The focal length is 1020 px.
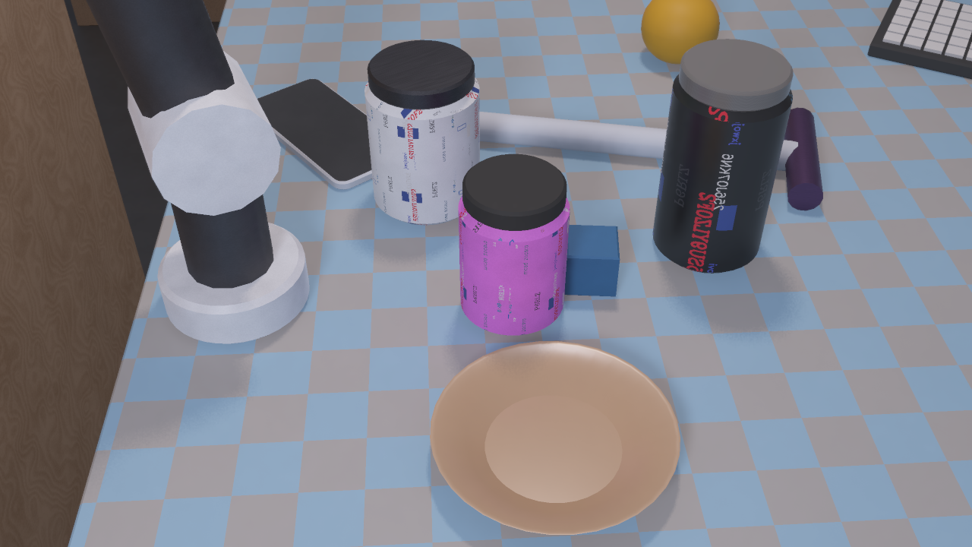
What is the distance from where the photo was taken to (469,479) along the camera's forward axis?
23.24 inches

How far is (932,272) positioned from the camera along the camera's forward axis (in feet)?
2.456

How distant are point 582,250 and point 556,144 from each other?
6.80 inches

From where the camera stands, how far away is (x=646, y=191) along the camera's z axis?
824 mm

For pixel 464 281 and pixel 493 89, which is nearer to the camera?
pixel 464 281

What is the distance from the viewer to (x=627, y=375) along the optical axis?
0.647 meters

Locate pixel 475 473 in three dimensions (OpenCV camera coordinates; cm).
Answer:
(-0.6, 11.7, 59.8)

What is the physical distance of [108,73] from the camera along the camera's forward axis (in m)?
2.652

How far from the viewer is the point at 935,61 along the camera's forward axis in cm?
96.0

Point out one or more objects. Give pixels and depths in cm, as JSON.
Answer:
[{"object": "block", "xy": [592, 260], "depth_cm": 70.7}, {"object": "phone", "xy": [322, 131], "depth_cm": 87.5}]

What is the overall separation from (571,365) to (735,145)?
179 millimetres

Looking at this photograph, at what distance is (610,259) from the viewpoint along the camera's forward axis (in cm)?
70.5

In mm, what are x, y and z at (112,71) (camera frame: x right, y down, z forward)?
(-972, -524, 2658)

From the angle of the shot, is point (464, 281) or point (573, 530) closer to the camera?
point (573, 530)

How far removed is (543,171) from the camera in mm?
660

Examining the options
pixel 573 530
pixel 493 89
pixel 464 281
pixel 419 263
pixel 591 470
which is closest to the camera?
pixel 573 530

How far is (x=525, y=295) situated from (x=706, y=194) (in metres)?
0.145

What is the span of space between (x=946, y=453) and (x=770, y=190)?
20.8cm
